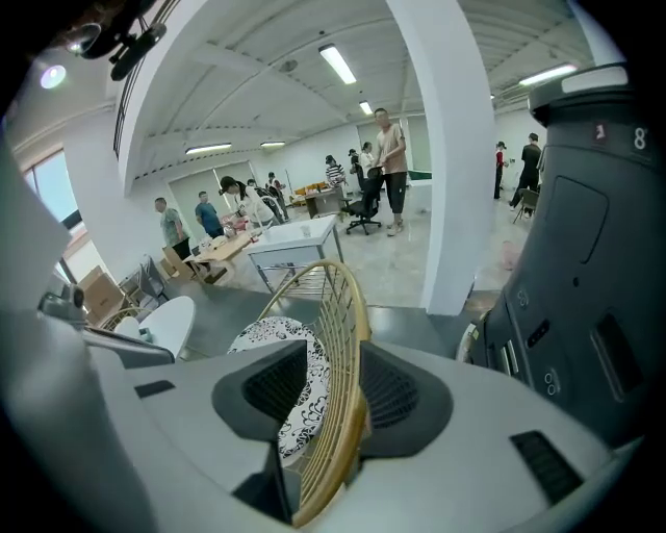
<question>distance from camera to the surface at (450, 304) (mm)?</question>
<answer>757 mm</answer>
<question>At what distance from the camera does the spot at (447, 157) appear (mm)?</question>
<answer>403 mm</answer>
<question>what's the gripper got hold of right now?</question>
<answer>a wicker-style chair with a curved frame, by the look of it</answer>
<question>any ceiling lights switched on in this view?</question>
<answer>Yes, several ceiling lights are on.</answer>
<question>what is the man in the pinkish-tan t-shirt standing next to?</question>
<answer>He's standing next to a black office chair on wheels.</answer>
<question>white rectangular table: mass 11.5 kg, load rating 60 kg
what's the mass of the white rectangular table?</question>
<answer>The white rectangular table has a mass of 11.5 kg.</answer>
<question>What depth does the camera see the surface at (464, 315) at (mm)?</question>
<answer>773 mm</answer>
